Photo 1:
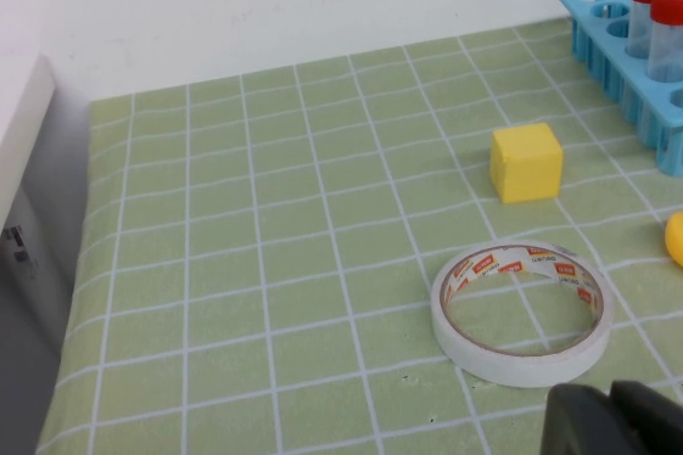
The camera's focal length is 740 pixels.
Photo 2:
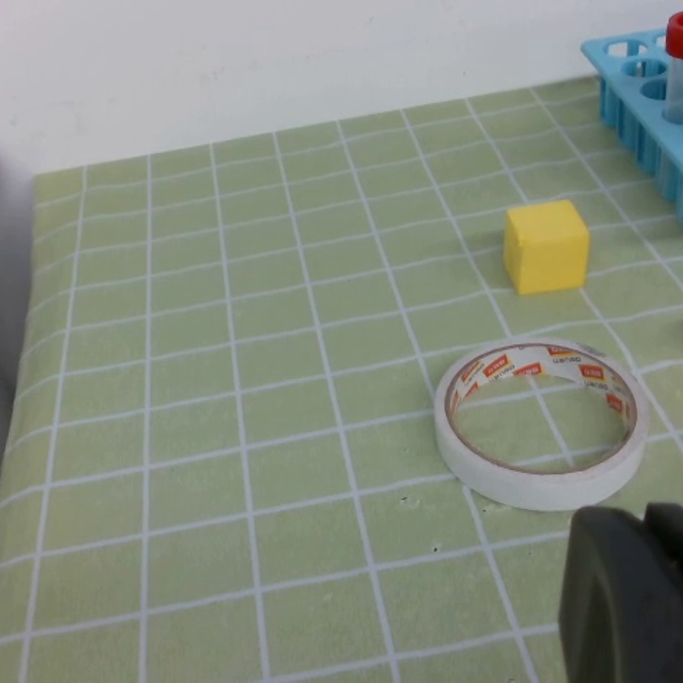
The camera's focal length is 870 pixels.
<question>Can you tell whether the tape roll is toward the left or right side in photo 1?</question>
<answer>Right.</answer>
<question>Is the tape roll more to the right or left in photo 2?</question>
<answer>Right.</answer>
